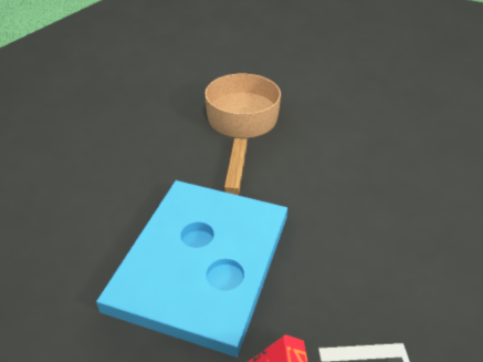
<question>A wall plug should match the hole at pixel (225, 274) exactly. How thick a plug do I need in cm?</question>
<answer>2.3cm</answer>
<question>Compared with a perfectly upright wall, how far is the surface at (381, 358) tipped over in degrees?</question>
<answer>90°</answer>
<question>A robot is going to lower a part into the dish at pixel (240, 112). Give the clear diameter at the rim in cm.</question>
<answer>6.5cm</answer>
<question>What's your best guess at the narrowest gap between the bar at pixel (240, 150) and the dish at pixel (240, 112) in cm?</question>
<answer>1.0cm</answer>
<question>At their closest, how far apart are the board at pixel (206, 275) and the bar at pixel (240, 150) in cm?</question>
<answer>0.9cm</answer>
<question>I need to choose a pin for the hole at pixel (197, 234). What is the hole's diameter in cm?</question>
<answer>2.2cm</answer>
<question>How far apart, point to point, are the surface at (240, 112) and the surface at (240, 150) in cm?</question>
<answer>5.6cm</answer>
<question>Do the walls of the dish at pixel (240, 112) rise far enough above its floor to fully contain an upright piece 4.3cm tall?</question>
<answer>No</answer>
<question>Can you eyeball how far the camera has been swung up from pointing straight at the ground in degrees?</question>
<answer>47°</answer>
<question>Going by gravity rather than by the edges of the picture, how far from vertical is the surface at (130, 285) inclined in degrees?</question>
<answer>90°</answer>
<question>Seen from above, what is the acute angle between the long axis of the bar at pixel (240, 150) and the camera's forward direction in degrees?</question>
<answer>6°</answer>
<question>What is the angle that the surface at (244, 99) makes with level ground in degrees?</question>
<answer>0°</answer>
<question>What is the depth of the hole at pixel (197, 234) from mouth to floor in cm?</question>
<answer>0.9cm</answer>
